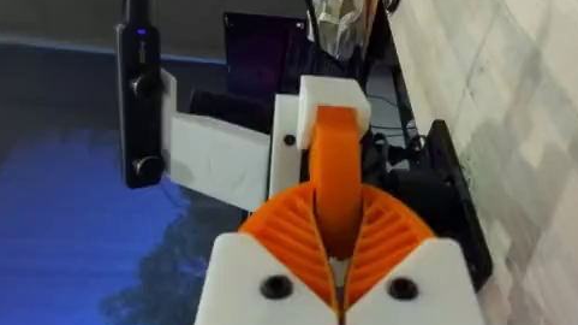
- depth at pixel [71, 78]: 11.4 ft.
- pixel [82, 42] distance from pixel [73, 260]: 6.4 ft.
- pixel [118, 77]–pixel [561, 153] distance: 1.0 ft.
